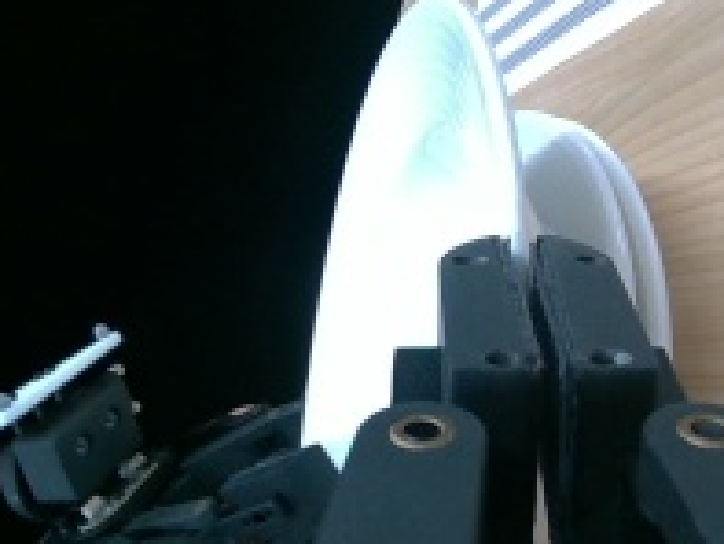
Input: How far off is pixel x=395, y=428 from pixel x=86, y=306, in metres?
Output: ~1.189 metres
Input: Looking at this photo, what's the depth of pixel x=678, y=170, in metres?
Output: I'd say 0.231 metres.
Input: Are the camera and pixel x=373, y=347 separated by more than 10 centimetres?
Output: Yes.
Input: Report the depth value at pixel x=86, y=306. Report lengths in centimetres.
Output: About 119.4 centimetres.
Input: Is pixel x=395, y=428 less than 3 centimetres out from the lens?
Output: No.
